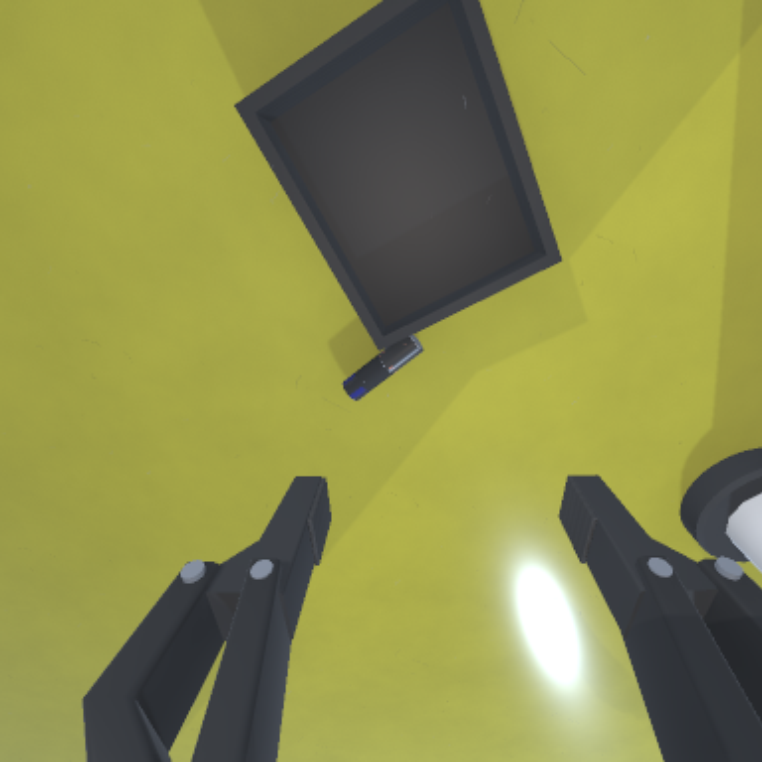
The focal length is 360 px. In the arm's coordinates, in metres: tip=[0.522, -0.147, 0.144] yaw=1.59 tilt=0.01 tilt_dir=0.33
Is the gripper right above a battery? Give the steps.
Battery: at (381, 368)
Going straight down, the gripper lands at: (429, 361)
Gap right in the image ≈ -0.027 m
Gap up in the image ≈ 0.002 m
Image right, in the arm's axes = (cos(yaw), sin(yaw)) = (cos(1.59), sin(1.59)) = (-0.019, 1.000)
Image up, in the arm's axes = (-sin(yaw), cos(yaw)) = (-1.000, -0.019)
Move = gap right * image right + gap up * image up = -0.027 * (-0.019, 1.000) + 0.002 * (-1.000, -0.019) = (-0.001, -0.027) m
New position = tip + move = (0.522, -0.147) + (-0.001, -0.027) = (0.521, -0.174) m
Length of the move = sqrt((-0.001)^2 + (-0.027)^2) = 0.027 m
Lined up (within 0.02 m)? 0.027 >= 0.02, so no
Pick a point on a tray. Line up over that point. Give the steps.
Tray: at (407, 163)
Going straight down, the gripper lands at: (429, 361)
Gap right in the image ≈ -0.012 m
Gap up in the image ≈ 0.101 m
Image right, in the arm's axes = (cos(yaw), sin(yaw)) = (cos(1.59), sin(1.59)) = (-0.019, 1.000)
Image up, in the arm's axes = (-sin(yaw), cos(yaw)) = (-1.000, -0.019)
Move = gap right * image right + gap up * image up = -0.012 * (-0.019, 1.000) + 0.101 * (-1.000, -0.019) = (-0.101, -0.014) m
New position = tip + move = (0.522, -0.147) + (-0.101, -0.014) = (0.421, -0.161) m
Length of the move = sqrt((-0.101)^2 + (-0.014)^2) = 0.102 m
Already lined up (within 0.02 m)? 0.102 >= 0.02, so no
